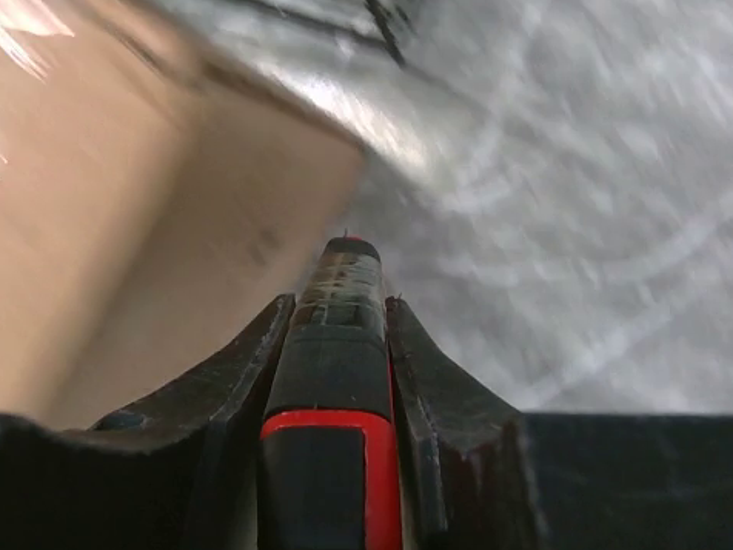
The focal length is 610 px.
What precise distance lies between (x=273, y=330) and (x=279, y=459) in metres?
0.047

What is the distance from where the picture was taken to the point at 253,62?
0.334m

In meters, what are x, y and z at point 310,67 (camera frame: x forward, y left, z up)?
(0.327, 0.031, 0.115)

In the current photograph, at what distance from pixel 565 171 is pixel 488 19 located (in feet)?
0.291

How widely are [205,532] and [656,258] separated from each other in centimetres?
28.7

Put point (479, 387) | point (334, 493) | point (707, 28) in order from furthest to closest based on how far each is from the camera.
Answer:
point (707, 28)
point (479, 387)
point (334, 493)

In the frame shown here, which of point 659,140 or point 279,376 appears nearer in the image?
point 279,376

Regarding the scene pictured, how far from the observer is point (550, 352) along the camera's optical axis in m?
0.315

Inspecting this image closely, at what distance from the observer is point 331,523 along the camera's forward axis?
71mm

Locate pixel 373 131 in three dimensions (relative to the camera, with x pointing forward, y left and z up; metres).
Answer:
(0.324, -0.004, 0.078)

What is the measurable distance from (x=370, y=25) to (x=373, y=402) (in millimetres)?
277

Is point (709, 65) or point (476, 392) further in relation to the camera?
point (709, 65)

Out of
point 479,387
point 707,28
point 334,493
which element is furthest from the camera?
point 707,28

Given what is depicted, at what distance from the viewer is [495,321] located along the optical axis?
12.57 inches

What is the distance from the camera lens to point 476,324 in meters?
0.321

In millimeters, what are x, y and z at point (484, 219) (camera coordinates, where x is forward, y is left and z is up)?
(316, -61, 29)

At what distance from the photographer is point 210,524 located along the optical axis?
2.69 inches

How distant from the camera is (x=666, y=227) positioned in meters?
0.299

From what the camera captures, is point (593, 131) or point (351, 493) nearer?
point (351, 493)

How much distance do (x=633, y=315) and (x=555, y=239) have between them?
0.054m

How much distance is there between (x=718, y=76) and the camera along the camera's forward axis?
289 mm

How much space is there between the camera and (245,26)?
0.332 meters

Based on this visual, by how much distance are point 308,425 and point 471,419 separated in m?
0.021
